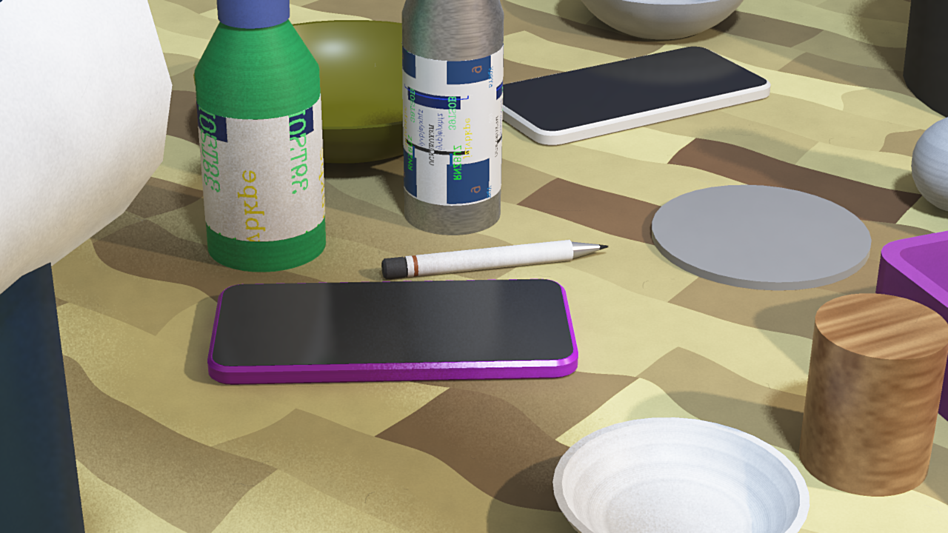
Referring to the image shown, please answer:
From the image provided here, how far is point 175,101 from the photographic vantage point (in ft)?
2.906

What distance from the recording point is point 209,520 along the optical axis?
0.557 m

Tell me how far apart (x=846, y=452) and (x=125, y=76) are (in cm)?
30.9

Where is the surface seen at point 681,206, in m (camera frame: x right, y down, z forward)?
(0.097, -0.028, 0.766)

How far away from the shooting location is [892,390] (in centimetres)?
55.2

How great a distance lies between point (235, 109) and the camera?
0.679m

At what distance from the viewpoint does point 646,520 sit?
55.2 cm

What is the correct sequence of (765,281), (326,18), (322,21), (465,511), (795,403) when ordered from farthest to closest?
(326,18), (322,21), (765,281), (795,403), (465,511)

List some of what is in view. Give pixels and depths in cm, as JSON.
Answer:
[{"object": "pen", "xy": [485, 258], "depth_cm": 71.2}, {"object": "cylinder", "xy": [873, 394], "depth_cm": 55.3}]

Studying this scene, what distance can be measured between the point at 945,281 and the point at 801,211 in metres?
0.113

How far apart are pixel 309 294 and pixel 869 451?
24.0 cm

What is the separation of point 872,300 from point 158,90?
0.302 m

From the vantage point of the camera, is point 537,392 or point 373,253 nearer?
point 537,392

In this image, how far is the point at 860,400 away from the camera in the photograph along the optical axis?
556 mm

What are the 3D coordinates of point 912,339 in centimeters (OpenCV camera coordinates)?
(14.8, 2.5, 55.8)

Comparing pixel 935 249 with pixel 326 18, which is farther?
pixel 326 18

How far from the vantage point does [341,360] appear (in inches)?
24.94

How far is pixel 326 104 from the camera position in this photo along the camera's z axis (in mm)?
872
